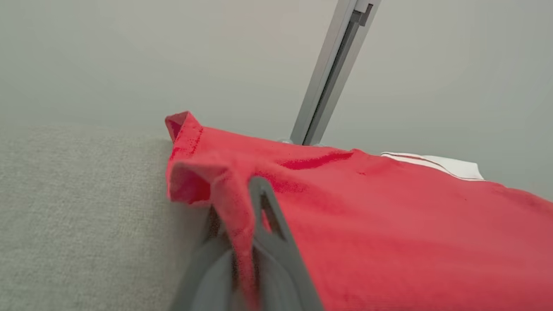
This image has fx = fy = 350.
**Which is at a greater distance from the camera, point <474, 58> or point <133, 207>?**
point <474, 58>

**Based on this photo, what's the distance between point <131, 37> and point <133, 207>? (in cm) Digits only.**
39.8

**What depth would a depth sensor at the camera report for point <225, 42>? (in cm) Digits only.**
55.4

